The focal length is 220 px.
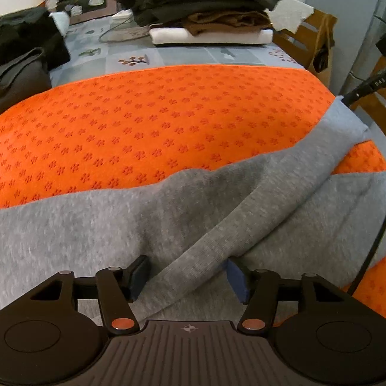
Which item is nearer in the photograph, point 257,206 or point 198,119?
point 257,206

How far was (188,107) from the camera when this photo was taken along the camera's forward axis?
26.8cm

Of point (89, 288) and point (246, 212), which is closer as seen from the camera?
point (89, 288)

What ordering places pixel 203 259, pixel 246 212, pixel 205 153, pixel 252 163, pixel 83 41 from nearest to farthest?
1. pixel 203 259
2. pixel 246 212
3. pixel 252 163
4. pixel 205 153
5. pixel 83 41

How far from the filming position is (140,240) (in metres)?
0.161

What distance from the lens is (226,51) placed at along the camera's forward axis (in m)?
0.382

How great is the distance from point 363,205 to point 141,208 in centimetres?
24.1

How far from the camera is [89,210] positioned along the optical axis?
0.172 metres

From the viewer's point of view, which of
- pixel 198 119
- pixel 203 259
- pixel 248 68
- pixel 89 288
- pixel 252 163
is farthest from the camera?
pixel 248 68

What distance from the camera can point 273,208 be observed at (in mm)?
179

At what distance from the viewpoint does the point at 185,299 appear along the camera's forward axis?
0.483 ft

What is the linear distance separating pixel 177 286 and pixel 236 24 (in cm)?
46.4

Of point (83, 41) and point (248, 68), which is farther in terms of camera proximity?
point (83, 41)

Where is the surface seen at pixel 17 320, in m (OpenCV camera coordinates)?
(-0.054, 0.038, 0.044)

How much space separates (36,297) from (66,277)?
0.020 meters

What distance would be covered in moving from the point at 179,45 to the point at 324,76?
629 mm

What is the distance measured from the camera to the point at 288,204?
18.3 cm

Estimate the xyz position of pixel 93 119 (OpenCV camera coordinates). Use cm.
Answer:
(-12.4, -9.5, 25.3)

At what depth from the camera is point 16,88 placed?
25.0cm

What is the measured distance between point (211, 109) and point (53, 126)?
212mm

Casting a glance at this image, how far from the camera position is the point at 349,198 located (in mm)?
205

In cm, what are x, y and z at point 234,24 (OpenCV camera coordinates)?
(8.3, -34.1, 34.8)

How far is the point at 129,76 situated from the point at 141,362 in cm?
36.3
